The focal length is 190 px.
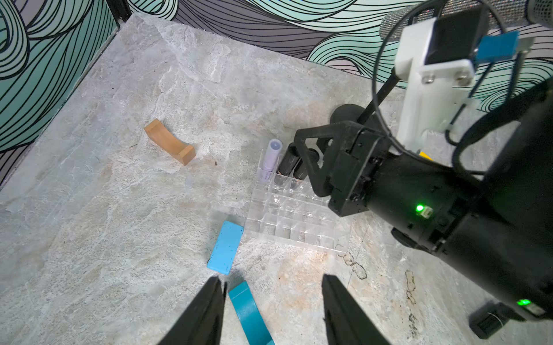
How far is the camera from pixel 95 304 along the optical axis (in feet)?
0.72

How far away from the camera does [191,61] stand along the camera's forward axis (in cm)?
40.2

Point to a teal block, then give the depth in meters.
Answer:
(247, 313), 0.235 meters

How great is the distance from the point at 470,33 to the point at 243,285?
29.9cm

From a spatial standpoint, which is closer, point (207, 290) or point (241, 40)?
point (207, 290)

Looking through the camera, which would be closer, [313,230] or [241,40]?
[313,230]

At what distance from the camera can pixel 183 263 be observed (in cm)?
25.4

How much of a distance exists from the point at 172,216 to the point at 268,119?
23.2 centimetres

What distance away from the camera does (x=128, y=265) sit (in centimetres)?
24.1

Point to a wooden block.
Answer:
[171,142]

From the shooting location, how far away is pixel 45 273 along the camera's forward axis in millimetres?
222

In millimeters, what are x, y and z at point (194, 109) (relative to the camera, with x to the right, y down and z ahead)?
(-143, -114, 356)

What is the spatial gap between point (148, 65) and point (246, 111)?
0.21m

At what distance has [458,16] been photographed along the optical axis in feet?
0.46

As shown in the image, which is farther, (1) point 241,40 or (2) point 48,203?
(1) point 241,40

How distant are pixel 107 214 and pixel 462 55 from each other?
1.300 ft

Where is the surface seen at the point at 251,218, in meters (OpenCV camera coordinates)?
(-0.033, 0.060, 0.294)

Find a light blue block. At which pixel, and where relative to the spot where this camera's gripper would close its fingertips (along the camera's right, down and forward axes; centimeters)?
(226, 247), offset (-5.9, 3.4, 14.9)

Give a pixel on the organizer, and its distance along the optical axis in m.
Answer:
(294, 215), 0.309 m

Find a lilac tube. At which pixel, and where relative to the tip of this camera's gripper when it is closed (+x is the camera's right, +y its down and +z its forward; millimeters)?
[270, 157], offset (-4, -72, 147)

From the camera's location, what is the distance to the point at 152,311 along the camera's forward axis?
0.746 ft

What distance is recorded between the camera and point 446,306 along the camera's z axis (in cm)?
30.5
